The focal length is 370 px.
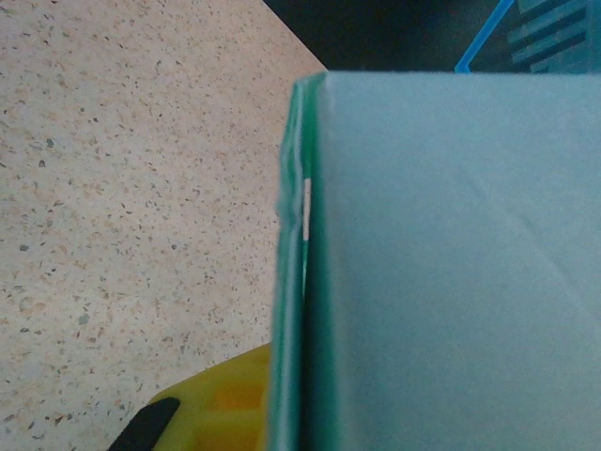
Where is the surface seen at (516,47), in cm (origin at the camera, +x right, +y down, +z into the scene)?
(29.5, -24.2, 49.3)

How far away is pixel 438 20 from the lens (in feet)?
1.454

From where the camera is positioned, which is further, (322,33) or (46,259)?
(322,33)

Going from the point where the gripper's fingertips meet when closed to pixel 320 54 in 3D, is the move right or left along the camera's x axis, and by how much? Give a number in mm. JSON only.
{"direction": "right", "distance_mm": 25}

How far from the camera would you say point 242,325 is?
0.239 meters

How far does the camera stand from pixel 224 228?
25.1cm

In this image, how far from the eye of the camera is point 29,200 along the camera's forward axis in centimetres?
15.7

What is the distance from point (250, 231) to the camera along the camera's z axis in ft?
0.890

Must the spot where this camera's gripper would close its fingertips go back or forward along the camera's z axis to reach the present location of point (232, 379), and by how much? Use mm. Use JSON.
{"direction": "back", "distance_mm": 23}

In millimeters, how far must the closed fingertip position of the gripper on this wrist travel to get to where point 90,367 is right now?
117

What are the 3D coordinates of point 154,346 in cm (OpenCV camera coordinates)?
(-7.4, 6.2, 18.5)

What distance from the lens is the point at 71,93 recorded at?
18.7 centimetres

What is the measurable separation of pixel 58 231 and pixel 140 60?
128mm

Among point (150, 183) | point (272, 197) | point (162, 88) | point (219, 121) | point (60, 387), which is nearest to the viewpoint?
point (60, 387)

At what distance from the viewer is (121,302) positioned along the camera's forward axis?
0.178m

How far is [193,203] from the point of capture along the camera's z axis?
0.768 feet

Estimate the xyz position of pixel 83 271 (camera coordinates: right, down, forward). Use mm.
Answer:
(-100, 21, 167)

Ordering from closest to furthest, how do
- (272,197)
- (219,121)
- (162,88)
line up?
(162,88)
(219,121)
(272,197)

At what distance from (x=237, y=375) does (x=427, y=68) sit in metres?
0.545

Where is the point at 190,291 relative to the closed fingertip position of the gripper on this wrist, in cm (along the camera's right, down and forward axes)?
(-6.6, 0.5, 12.0)

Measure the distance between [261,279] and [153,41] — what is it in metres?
0.180

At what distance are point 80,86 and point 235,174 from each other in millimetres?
113

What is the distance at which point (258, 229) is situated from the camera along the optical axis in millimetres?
280

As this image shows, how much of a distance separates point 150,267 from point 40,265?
0.171 ft

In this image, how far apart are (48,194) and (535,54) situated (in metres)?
0.604

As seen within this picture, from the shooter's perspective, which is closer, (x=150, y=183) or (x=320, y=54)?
(x=150, y=183)
